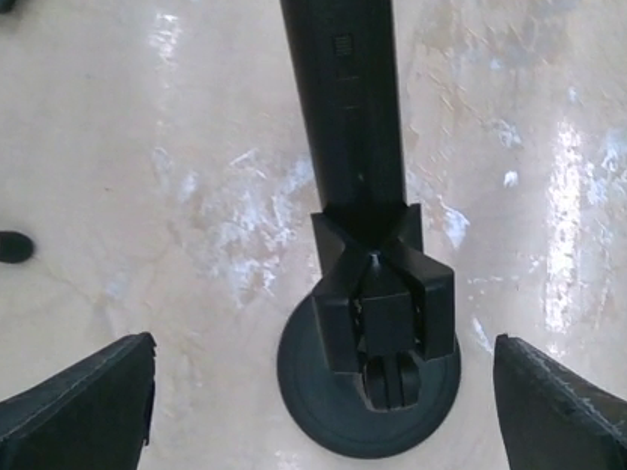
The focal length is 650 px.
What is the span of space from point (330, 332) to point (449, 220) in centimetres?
23.7

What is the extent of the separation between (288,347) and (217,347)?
0.044 metres

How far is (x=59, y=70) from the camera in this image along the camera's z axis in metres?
0.430

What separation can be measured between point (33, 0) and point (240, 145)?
170 mm

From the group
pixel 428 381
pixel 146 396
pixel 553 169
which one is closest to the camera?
pixel 146 396

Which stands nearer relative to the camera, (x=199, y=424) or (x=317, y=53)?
(x=317, y=53)

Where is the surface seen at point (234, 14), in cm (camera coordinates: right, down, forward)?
(-5.1, -14.5, 43.2)

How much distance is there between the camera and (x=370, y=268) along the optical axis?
7.72 inches

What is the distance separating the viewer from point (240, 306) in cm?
40.0

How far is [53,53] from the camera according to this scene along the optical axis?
432mm

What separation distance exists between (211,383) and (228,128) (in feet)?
0.522

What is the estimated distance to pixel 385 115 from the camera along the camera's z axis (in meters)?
0.207

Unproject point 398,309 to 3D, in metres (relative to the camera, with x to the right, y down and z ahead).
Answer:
(0.024, 0.021, 0.182)

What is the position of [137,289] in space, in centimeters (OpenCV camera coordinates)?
(-10.7, 3.4, 40.4)

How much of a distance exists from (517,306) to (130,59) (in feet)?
0.964

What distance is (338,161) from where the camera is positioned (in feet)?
0.707

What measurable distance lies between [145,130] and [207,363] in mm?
153

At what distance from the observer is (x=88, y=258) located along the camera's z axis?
40.9 centimetres

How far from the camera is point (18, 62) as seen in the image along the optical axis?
0.432 metres

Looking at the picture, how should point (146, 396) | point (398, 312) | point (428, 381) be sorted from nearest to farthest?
point (146, 396), point (398, 312), point (428, 381)

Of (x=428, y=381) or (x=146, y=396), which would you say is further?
(x=428, y=381)

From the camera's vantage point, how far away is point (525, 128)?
0.412m
